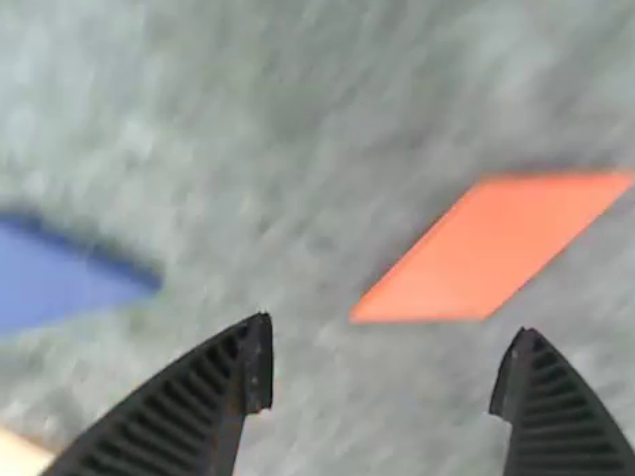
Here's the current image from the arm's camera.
Q1. How far into the scene is the orange parallelogram at 496,244, counting from the camera? Roughly is fine.
A1. 0.15m

Q2. For the point at 11,375 and the point at 543,99, how much farther from the camera is the first? Roughly is fine.
A2. 0.04m

Q3. I want to know how far the point at 238,307 is from the dark blue triangle at 39,279. Roughly is fine.
A3. 0.05m

Q4. For this image, determine the depth of the point at 352,81. Roughly is fine.
A4. 0.15m

Q5. Tell me the distance from the viewpoint to the dark blue triangle at 39,279. Roughly is fine.
A5. 0.17m

Q6. Please report the distance between the lens and the point at 145,220. Roughly is fine.
A6. 0.17m

Q7. depth of the point at 470,99
Roughly is fine.
A7. 0.15m

